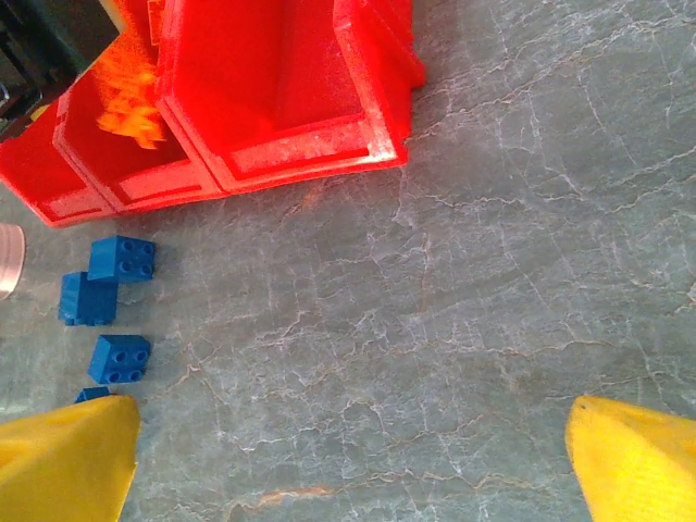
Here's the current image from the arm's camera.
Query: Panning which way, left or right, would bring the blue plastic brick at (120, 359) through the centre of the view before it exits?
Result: Left
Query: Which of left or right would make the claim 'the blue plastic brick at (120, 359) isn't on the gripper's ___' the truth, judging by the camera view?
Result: Right
